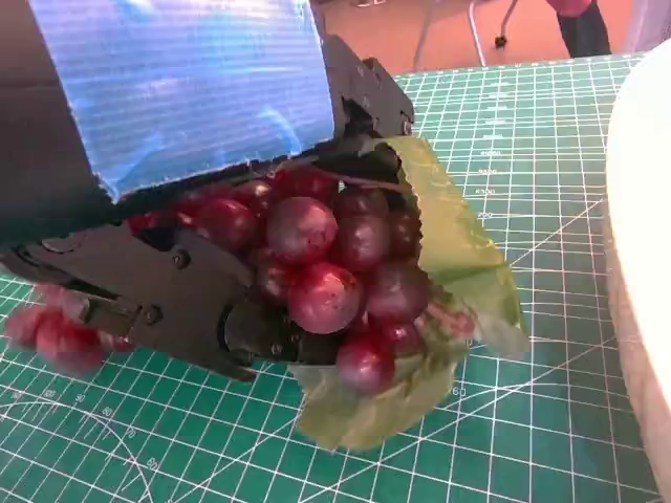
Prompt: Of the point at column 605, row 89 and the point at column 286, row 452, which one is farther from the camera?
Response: The point at column 605, row 89.

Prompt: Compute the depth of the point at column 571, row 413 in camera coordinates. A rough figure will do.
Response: 0.11 m.

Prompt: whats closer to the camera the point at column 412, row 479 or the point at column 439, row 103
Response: The point at column 412, row 479.

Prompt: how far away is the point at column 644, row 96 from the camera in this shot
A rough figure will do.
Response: 0.11 m.

